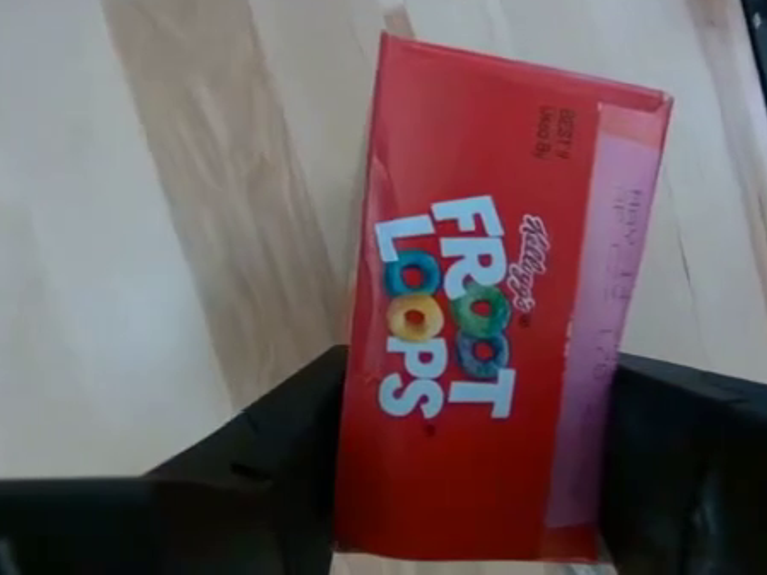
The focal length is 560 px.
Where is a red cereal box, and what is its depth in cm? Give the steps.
Position in the image: (513, 162)
Edges: (355, 290), (618, 333)
Size in the image = sqrt((618 - 355)^2 + (333 - 290)^2) = 266 px
Physical size ≈ 3.9 cm
Depth = focal length * physical size / size in the image = 560 * 3.9 / 266 = 8.2 cm
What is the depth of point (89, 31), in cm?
18.1
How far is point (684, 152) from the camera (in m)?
0.22
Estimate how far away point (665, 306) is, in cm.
22.4
